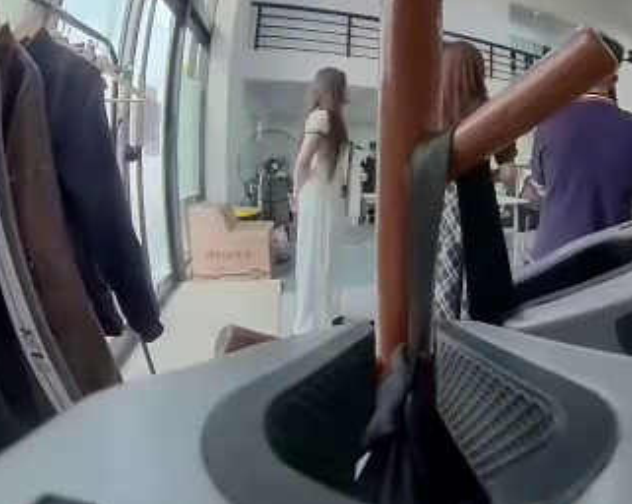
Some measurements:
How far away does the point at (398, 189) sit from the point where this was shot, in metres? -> 0.124
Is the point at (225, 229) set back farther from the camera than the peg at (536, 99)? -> yes
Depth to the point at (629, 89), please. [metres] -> 2.441
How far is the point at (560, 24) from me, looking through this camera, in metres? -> 3.496
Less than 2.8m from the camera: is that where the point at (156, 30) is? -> yes
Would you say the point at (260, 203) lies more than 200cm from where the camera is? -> yes
